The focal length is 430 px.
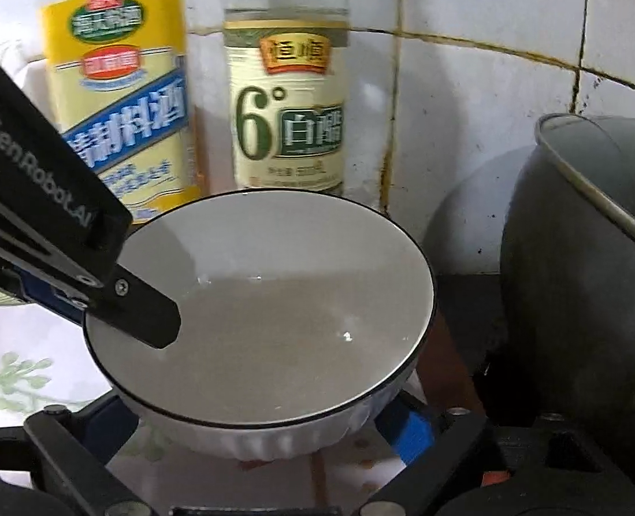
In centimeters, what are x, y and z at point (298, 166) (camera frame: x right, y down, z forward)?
(-0.9, -4.7, 21.8)

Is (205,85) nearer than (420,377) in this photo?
No

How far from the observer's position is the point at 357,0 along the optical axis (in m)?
0.230

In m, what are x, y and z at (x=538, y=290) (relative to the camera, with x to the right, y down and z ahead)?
(0.092, 0.012, 0.162)

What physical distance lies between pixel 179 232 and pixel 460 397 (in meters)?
0.138

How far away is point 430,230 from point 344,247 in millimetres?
189

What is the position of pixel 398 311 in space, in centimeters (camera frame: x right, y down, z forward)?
(2.6, 1.6, 13.3)

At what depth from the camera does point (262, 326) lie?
0.152 metres

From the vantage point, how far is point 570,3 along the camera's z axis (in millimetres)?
237

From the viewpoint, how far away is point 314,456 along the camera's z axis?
150mm

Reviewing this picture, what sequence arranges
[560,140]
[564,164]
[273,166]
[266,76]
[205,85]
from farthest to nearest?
1. [205,85]
2. [273,166]
3. [266,76]
4. [560,140]
5. [564,164]

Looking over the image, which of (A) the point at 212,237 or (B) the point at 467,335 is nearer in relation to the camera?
(A) the point at 212,237

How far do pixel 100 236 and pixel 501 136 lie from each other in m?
0.293

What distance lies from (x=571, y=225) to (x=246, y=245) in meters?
0.126

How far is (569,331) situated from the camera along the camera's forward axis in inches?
5.56

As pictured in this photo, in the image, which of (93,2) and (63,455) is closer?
(63,455)

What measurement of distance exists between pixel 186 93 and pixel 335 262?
0.118 m

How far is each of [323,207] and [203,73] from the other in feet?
0.457

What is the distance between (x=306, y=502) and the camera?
0.438 feet

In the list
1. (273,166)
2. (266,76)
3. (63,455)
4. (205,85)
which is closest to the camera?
(63,455)

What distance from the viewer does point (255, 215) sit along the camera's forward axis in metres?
0.169

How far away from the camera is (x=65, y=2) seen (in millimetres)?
151

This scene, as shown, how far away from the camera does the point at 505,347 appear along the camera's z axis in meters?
0.213
